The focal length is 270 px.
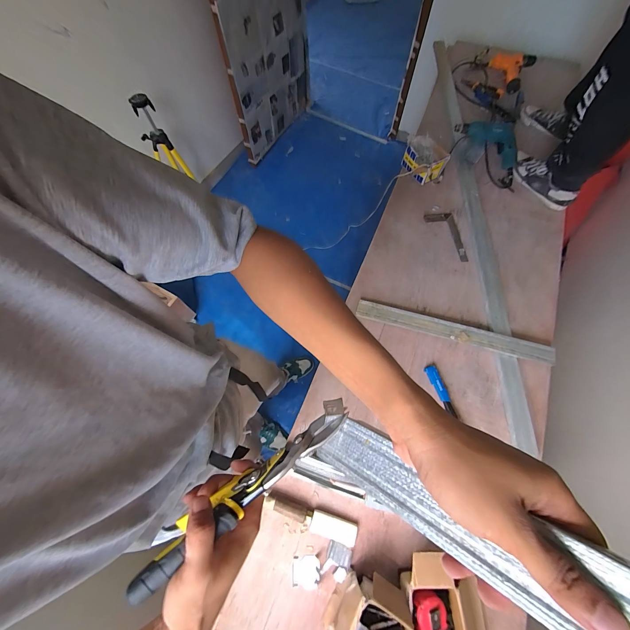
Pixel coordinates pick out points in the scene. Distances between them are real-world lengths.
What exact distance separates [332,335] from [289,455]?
0.13 metres

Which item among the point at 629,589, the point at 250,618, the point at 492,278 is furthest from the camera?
the point at 492,278

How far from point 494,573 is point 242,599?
657mm

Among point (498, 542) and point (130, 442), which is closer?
point (498, 542)

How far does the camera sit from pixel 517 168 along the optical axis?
1.01 metres

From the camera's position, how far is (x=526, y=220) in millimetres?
954

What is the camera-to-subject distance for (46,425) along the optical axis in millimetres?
217

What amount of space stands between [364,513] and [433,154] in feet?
3.76

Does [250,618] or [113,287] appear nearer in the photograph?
[113,287]

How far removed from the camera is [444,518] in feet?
0.64

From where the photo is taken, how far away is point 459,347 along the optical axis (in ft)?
2.62

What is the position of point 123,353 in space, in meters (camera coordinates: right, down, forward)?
(-0.198, 0.040, 0.280)

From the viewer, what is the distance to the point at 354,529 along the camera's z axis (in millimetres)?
616

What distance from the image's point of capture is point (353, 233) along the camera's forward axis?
1557 millimetres

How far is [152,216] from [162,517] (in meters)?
0.40

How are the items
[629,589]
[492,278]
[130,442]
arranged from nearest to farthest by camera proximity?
[629,589]
[130,442]
[492,278]

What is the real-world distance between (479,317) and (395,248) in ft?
1.10

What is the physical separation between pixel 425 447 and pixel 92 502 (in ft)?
0.98

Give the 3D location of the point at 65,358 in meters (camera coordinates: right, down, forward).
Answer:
(-0.212, 0.037, 0.230)

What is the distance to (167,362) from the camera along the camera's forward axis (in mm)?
335

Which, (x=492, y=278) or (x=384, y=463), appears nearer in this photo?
(x=384, y=463)

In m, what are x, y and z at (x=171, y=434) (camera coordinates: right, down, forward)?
(-0.184, 0.154, 0.348)

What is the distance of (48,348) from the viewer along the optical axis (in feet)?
0.71
